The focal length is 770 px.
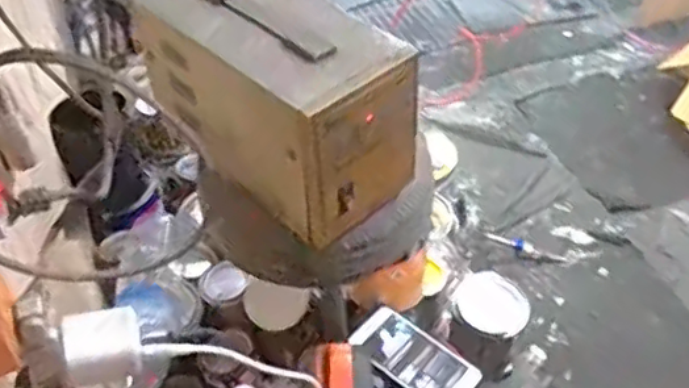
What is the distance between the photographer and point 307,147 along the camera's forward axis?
60.1cm

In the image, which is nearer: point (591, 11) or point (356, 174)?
point (356, 174)

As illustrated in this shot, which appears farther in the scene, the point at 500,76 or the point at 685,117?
the point at 500,76

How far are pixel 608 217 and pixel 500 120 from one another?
413mm

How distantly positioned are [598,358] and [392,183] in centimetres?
106.3

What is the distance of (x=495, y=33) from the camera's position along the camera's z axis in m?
2.286

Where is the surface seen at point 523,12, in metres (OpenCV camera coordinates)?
(0.560, -0.566, 2.349)

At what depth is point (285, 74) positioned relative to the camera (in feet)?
2.040

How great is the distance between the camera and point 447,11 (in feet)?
7.522

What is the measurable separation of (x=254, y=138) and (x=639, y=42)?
1.801 meters

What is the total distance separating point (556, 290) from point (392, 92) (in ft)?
3.902

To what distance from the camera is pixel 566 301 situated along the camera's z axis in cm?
167.3

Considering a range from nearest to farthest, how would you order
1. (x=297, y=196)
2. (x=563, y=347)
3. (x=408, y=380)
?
1. (x=297, y=196)
2. (x=408, y=380)
3. (x=563, y=347)

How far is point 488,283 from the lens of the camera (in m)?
0.992

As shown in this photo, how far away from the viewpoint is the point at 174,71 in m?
0.734

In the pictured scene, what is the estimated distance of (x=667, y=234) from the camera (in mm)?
1766

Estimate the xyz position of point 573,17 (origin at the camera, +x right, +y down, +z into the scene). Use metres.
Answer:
(0.714, -0.548, 2.332)

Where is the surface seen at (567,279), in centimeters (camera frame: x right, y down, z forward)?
(50.1, 19.2, 171.3)

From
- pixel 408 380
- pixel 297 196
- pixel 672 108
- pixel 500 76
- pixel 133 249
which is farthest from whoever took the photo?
pixel 500 76

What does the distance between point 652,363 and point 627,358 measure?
0.162 feet

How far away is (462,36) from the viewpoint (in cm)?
226.7

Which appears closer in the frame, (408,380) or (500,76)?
(408,380)

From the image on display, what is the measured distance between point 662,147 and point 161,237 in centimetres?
140.1
